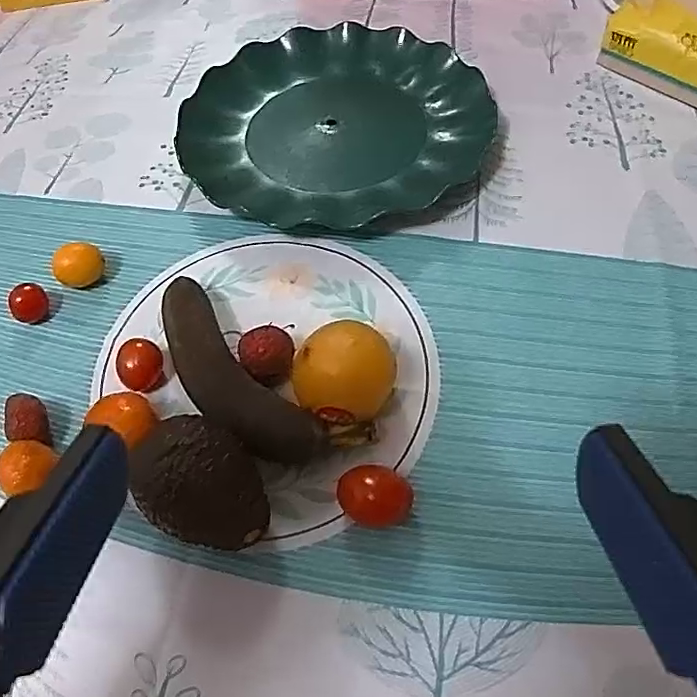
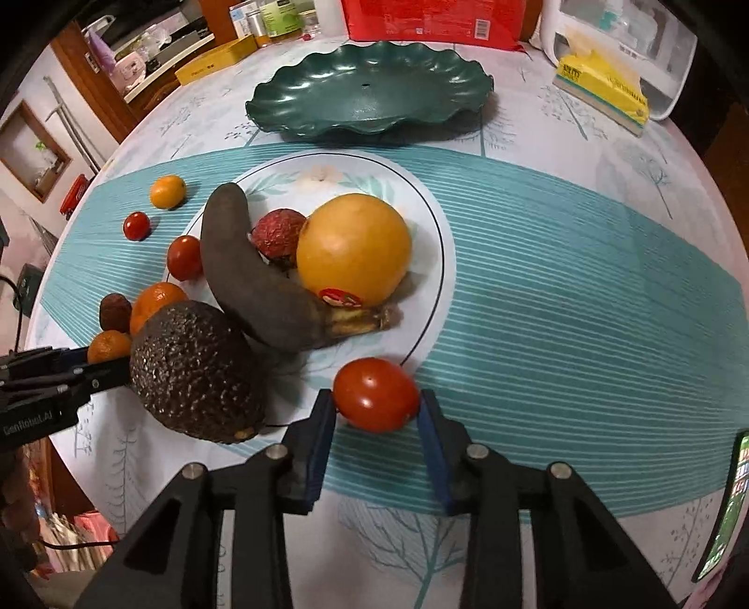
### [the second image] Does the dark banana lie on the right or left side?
Left.

